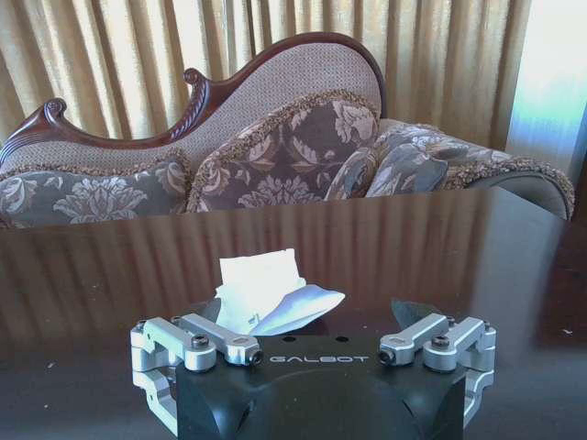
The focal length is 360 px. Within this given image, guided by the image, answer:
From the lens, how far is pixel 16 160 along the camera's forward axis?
4.688 ft

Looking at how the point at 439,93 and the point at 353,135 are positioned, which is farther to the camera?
the point at 439,93

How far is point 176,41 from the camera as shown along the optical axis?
1873 millimetres

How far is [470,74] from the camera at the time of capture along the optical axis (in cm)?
214.4

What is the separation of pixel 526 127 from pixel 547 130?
0.134m

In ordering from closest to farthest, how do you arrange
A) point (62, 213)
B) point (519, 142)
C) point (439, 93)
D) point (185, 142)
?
point (62, 213) < point (185, 142) < point (519, 142) < point (439, 93)

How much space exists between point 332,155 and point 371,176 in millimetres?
340

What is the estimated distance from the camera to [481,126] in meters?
2.238

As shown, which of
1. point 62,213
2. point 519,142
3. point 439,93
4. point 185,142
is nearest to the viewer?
point 62,213

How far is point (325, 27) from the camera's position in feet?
6.408

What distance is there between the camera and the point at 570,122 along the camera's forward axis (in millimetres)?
1482

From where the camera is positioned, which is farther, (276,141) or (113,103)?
(113,103)

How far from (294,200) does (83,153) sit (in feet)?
2.920

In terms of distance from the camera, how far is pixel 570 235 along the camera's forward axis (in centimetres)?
34.4

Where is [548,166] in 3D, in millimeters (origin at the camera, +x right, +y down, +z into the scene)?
(594, -129, 816)

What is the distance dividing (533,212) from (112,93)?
81.85 inches

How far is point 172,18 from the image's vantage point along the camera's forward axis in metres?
1.827

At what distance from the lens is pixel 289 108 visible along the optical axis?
1.302 meters

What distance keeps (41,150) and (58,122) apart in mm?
136

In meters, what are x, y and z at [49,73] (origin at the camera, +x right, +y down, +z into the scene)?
(-1.260, -0.784, 1.870)

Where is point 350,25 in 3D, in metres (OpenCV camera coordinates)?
(0.336, -1.088, 1.964)

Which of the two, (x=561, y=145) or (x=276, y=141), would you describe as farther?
(x=561, y=145)

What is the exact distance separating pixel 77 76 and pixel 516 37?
244.1 cm
